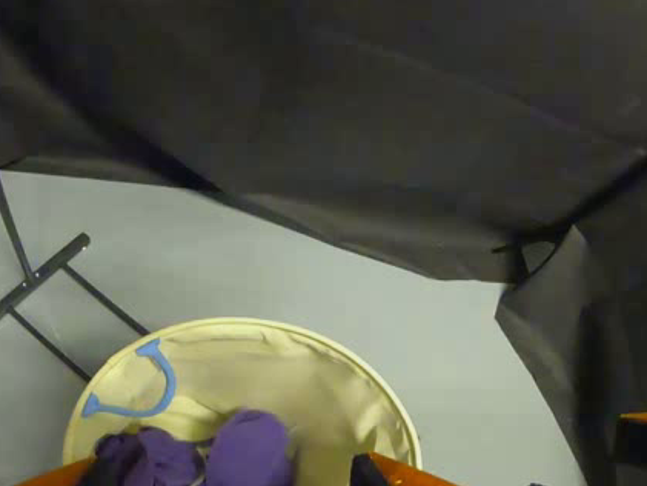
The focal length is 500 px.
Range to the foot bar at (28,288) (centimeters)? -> 72.5
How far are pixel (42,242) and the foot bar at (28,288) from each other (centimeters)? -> 11.1
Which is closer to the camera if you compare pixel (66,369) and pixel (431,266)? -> pixel (66,369)
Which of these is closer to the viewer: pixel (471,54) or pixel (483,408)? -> pixel (471,54)
